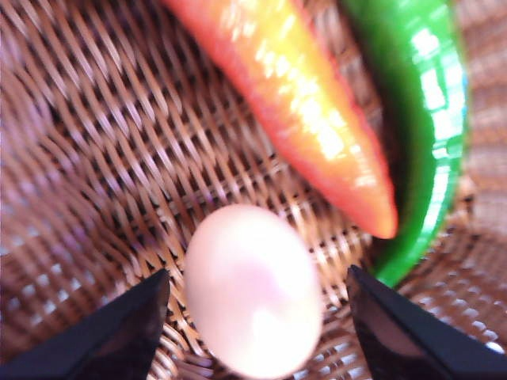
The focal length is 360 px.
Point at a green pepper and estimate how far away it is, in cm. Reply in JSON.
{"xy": [420, 119], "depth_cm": 12.0}
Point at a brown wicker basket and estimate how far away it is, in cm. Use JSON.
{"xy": [94, 159], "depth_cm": 13.2}
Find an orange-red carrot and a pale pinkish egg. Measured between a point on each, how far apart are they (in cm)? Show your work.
Orange-red carrot: pixel (293, 111), depth ~ 11.2 cm
Pale pinkish egg: pixel (253, 290), depth ~ 11.2 cm
Difference in the image plane ~ 5.7 cm
Depth difference = 11.2 - 11.2 = 0.0 cm
Distance = sqrt(difference in the image plane**2 + depth difference**2) = sqrt(5.7**2 + 0.0**2) = 5.7 cm
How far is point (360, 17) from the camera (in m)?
0.116
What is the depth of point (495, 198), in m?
0.151
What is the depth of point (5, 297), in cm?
9.6
